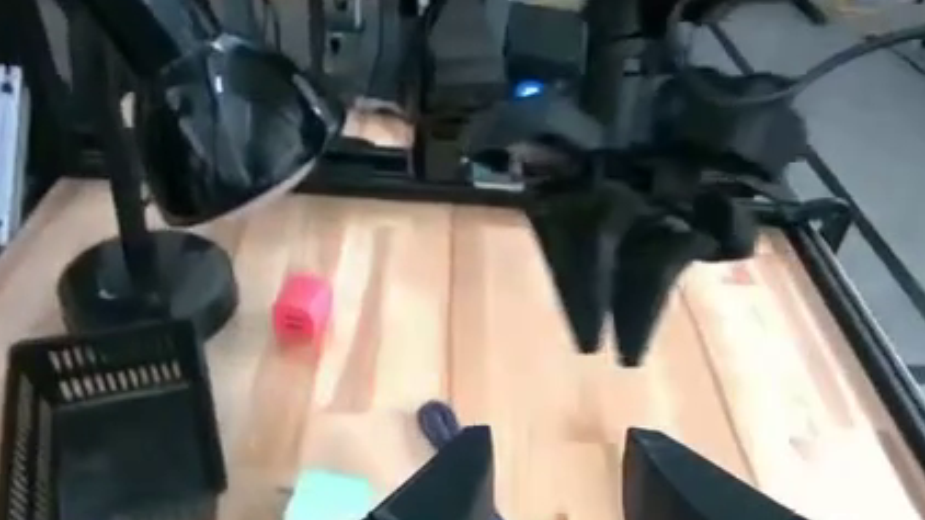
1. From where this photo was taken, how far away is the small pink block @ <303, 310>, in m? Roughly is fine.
It's 0.52m away.
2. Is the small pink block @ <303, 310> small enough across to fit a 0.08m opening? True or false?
true
